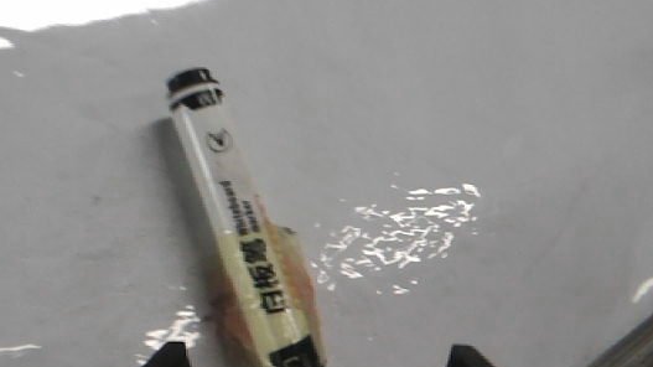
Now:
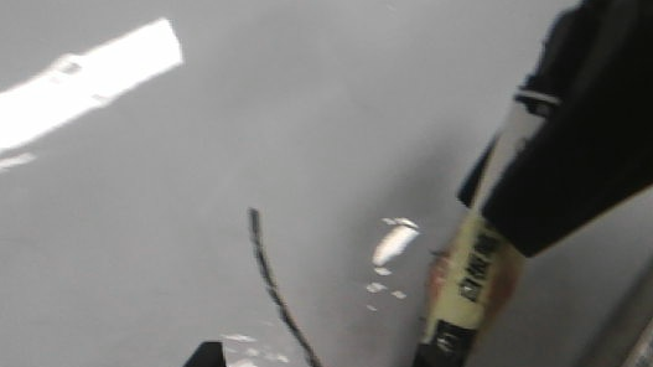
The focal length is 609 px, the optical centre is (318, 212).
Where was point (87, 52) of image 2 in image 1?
out of view
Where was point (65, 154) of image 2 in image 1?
out of view
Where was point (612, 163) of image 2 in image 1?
out of view
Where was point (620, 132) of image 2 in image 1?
out of view
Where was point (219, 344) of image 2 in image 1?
on the gripper
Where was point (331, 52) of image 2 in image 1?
out of view
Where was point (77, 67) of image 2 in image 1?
out of view
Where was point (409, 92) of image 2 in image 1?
[533, 9]
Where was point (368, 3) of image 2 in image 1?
out of view
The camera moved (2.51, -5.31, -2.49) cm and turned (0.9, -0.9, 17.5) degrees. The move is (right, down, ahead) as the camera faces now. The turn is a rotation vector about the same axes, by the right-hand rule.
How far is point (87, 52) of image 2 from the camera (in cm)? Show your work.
In image 1: out of view, so can't triangulate
Estimated depth ≈ 24.3 cm
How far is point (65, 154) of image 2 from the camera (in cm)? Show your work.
In image 1: out of view, so can't triangulate
Estimated depth ≈ 22.2 cm
